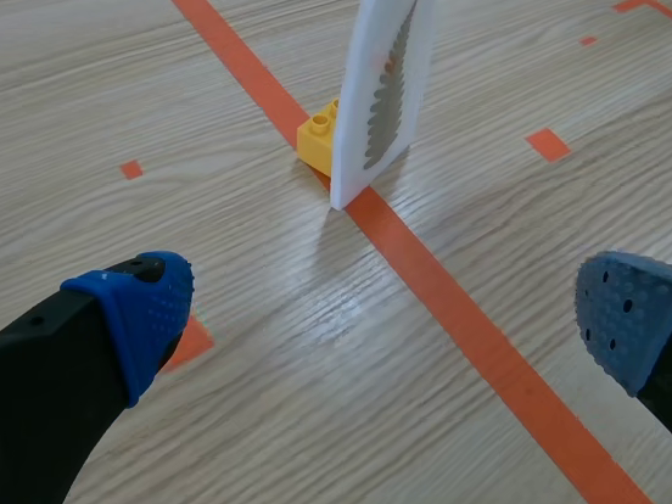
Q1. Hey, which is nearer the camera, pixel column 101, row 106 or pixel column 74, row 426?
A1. pixel column 74, row 426

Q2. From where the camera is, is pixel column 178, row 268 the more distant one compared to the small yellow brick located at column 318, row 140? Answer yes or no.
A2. no

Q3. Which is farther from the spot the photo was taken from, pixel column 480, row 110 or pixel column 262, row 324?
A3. pixel column 480, row 110

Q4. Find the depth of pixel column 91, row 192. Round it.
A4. approx. 22 centimetres

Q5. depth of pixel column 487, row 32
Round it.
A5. approx. 32 centimetres

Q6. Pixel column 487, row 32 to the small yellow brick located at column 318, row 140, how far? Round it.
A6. approx. 18 centimetres

